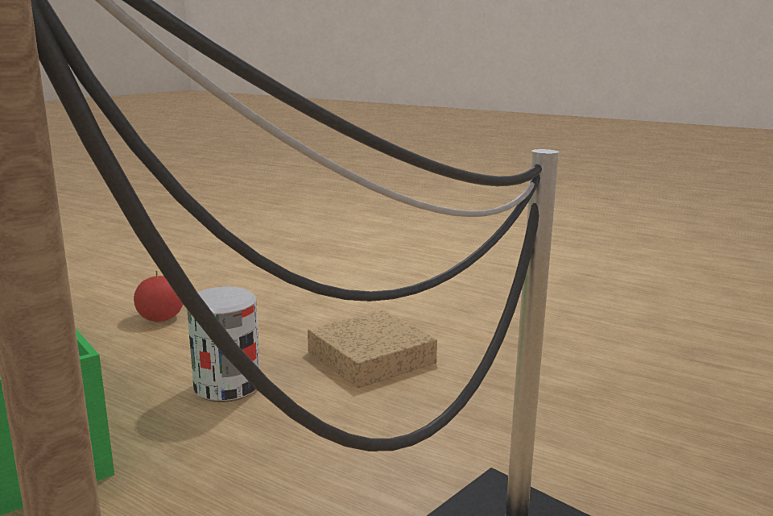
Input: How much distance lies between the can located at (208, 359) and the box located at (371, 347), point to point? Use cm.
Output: Around 18.9 cm
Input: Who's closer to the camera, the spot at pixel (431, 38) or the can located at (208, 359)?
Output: The can located at (208, 359)
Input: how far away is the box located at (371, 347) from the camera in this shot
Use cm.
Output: Around 82.3 cm
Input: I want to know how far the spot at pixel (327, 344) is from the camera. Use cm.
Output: Around 83.7 cm
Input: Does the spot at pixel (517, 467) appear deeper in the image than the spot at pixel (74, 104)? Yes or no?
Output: Yes
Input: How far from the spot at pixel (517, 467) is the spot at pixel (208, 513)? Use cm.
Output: Around 26.1 cm
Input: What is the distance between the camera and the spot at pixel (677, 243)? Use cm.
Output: Around 137.1 cm
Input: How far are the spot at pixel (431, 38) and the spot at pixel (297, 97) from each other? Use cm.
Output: Around 377.4 cm
